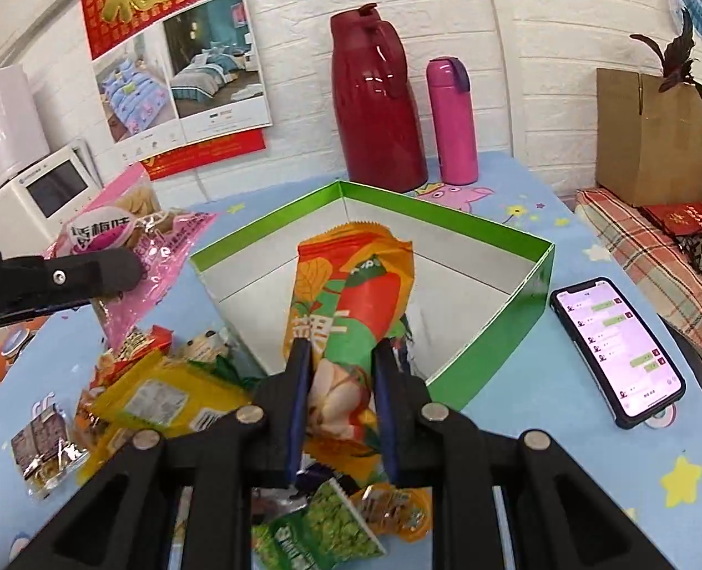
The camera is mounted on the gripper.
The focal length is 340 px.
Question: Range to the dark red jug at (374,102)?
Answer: 44.5 centimeters.

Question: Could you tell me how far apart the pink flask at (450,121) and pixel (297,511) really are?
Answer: 49.2 centimeters.

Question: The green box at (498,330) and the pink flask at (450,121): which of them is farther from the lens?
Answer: The pink flask.

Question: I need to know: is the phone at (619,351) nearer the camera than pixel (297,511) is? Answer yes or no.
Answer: No.

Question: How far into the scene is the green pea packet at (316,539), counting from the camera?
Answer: 13.4 centimeters.

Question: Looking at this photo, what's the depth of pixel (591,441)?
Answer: 16.3 centimeters.

